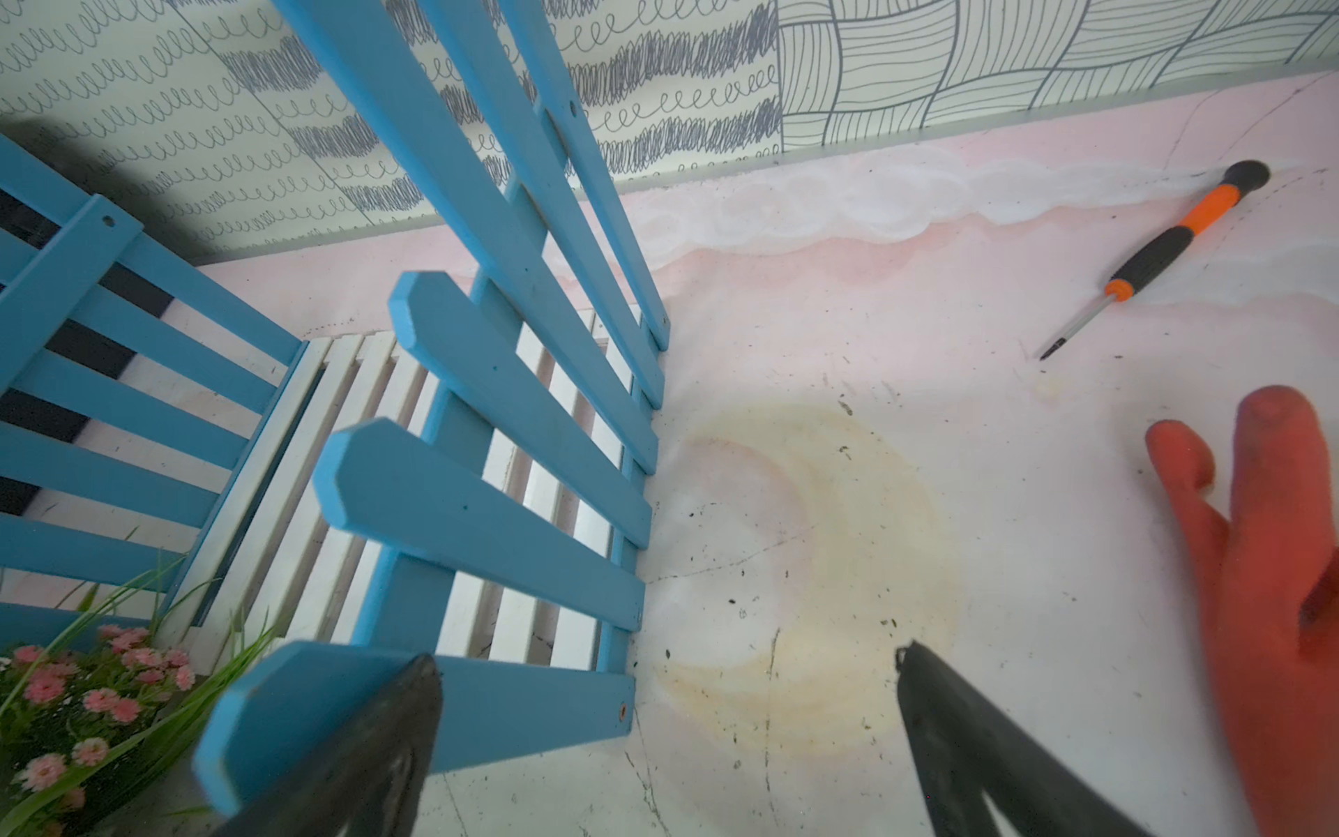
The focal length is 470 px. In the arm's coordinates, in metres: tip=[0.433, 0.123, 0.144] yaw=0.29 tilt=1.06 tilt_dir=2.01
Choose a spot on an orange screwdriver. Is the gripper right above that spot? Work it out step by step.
Orange screwdriver: pixel (1141, 274)
Spot straight below the gripper: (738, 710)
Error right in the image ≈ 0.206 m
Error up in the image ≈ 0.166 m
Image right, in the arm's axes = (cos(yaw), sin(yaw)) = (cos(0.29), sin(0.29)) = (0.958, 0.286)
Image up, in the arm's axes = (-sin(yaw), cos(yaw)) = (-0.286, 0.958)
Move = error right * image right + error up * image up = 0.206 * (0.958, 0.286) + 0.166 * (-0.286, 0.958) = (0.150, 0.218) m
New position = tip + move = (0.433, 0.123) + (0.150, 0.218) = (0.583, 0.341) m
Distance to move = sqrt(0.150^2 + 0.218^2) = 0.265 m
Lined up (within 0.02 m)? 0.265 >= 0.02, so no
